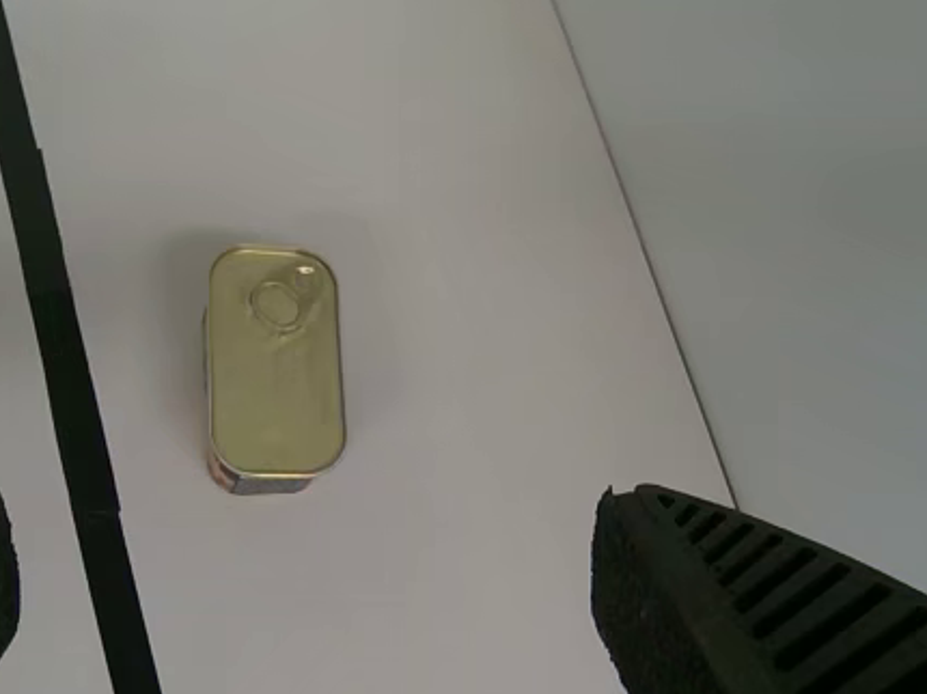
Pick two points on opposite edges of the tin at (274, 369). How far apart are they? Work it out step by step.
True span ~ 5.5 cm
Edges: (206, 372), (340, 367)
Span in pixels = sqrt((340 - 206)**2 + (372 - 367)**2) = 134 px
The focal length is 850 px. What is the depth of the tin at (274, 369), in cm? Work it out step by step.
Depth = focal length * true span / span in pixels = 850 * 5.5 / 134 = 34.9 cm
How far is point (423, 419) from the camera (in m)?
0.411
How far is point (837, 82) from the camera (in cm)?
34.5
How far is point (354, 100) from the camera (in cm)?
44.7
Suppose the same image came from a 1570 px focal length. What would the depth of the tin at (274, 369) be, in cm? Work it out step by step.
Depth = focal length * true span / span in pixels = 1570 * 5.5 / 134 = 64.4 cm
